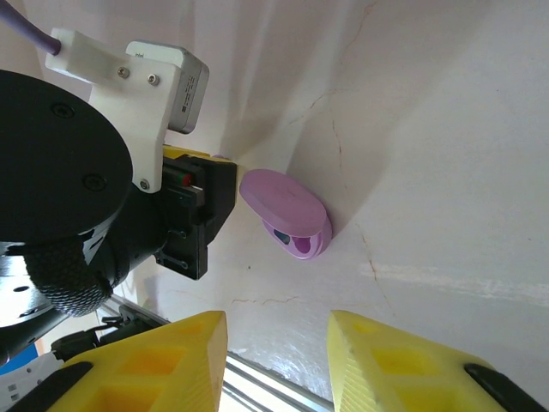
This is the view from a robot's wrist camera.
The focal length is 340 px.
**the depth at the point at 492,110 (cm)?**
about 14.6 cm

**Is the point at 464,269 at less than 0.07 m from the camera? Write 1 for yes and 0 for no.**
0

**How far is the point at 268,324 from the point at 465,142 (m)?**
about 0.220 m

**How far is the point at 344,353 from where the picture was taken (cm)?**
about 7.3 cm

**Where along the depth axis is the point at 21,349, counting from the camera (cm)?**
about 13.6 cm

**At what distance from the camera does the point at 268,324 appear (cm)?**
about 30.2 cm

